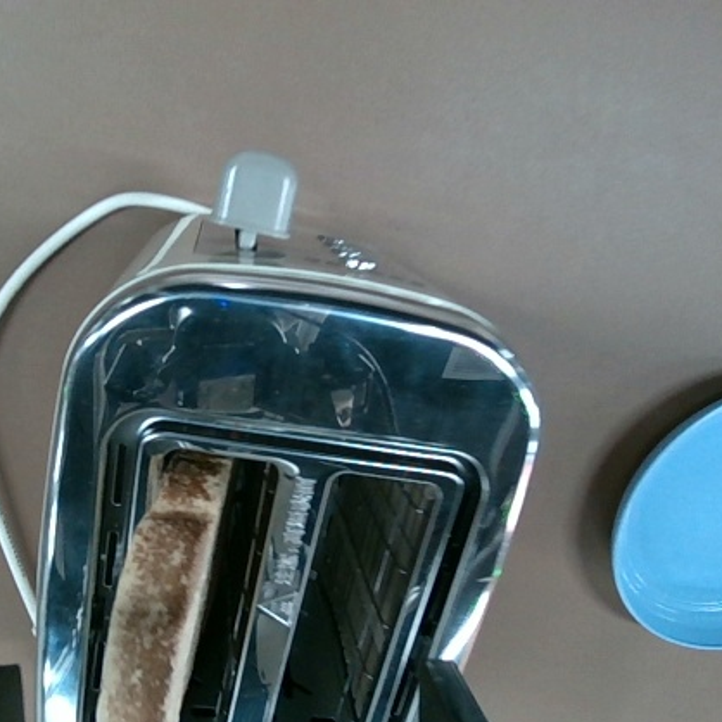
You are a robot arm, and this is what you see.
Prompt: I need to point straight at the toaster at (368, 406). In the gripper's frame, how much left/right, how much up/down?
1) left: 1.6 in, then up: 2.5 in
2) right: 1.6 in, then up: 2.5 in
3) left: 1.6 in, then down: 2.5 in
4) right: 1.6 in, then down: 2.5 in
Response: 2) right: 1.6 in, then up: 2.5 in

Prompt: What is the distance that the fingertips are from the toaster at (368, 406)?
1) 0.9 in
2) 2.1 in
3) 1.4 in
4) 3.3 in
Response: 4) 3.3 in

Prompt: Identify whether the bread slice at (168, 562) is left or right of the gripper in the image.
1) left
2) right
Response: 1) left

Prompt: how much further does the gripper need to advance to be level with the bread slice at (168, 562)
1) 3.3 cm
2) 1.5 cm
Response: 2) 1.5 cm

